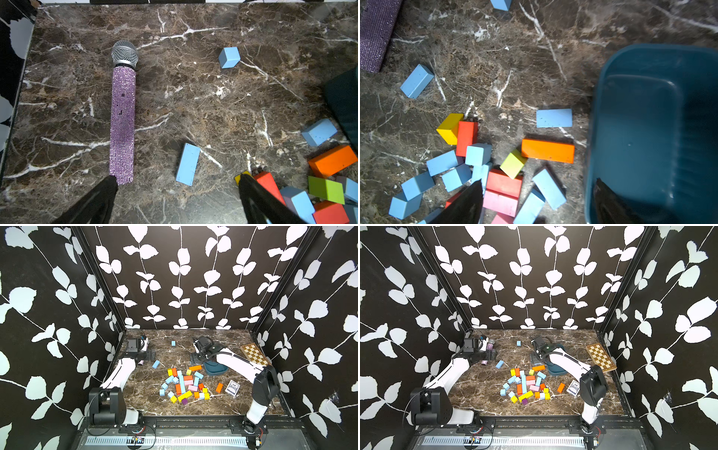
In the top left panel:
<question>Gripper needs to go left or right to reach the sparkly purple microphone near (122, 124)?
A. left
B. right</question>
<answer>A.</answer>
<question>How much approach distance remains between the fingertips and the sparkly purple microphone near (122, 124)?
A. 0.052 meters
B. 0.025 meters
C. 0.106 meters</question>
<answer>C.</answer>
